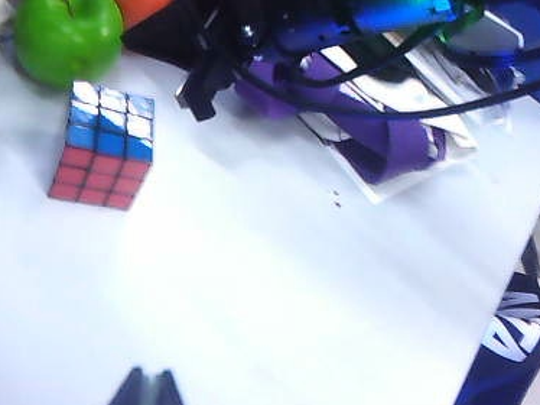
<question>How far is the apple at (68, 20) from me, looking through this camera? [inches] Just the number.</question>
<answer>18.1</answer>
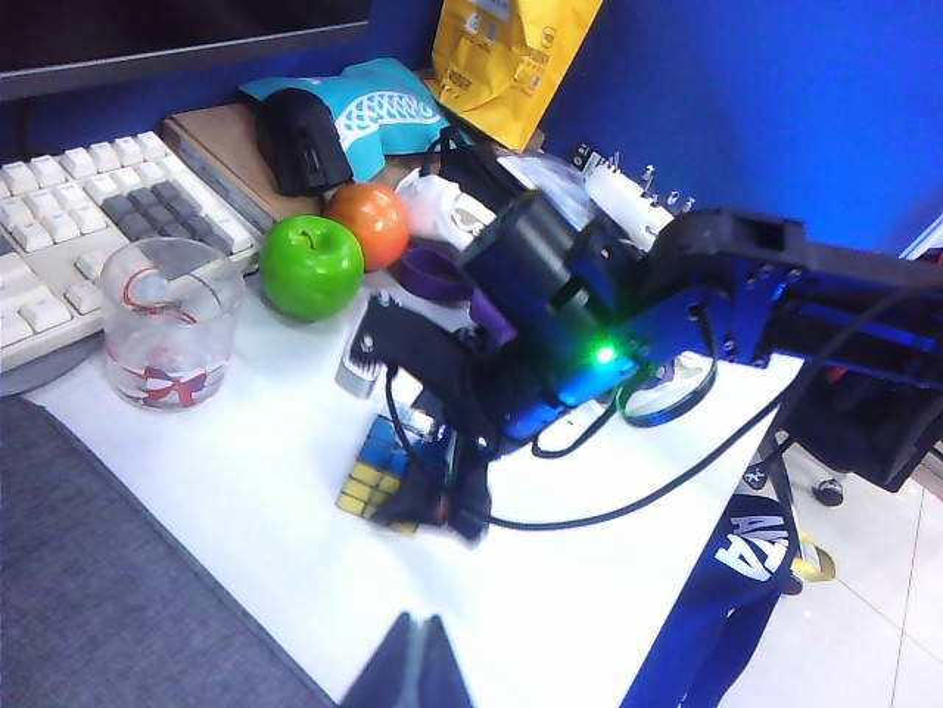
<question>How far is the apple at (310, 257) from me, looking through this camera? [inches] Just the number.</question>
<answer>19.8</answer>
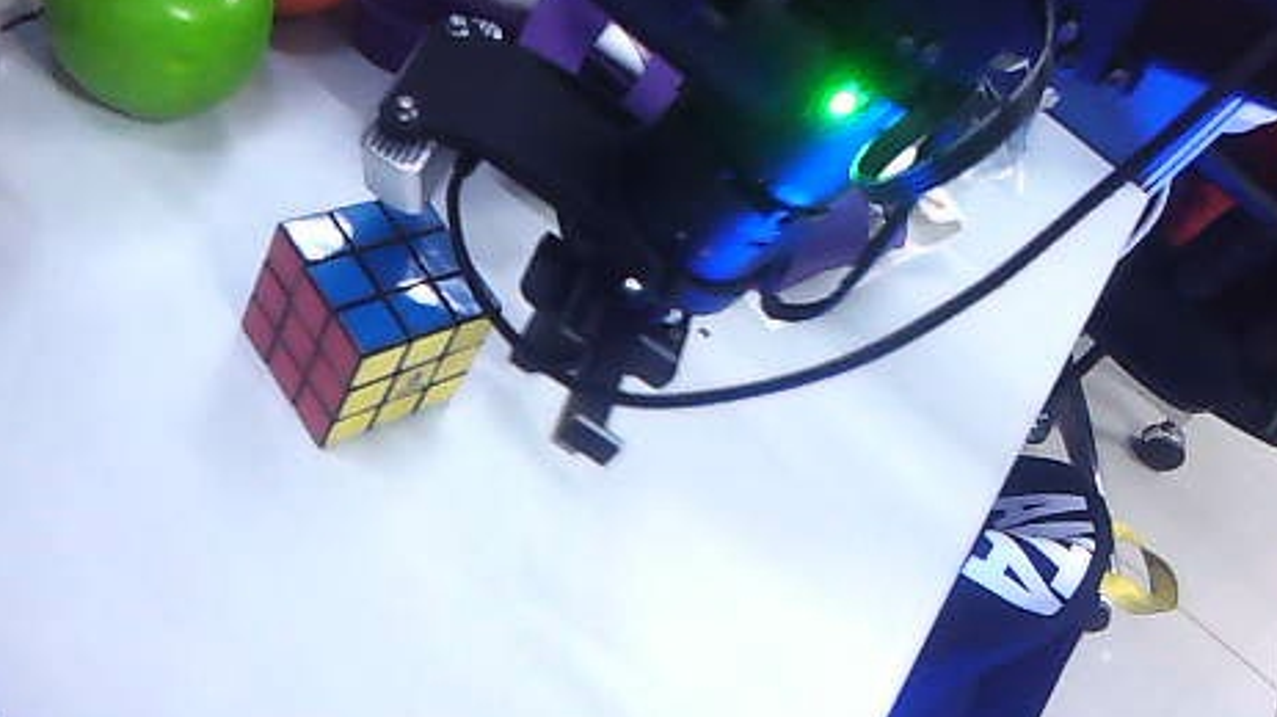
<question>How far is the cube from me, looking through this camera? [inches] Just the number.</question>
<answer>15.6</answer>
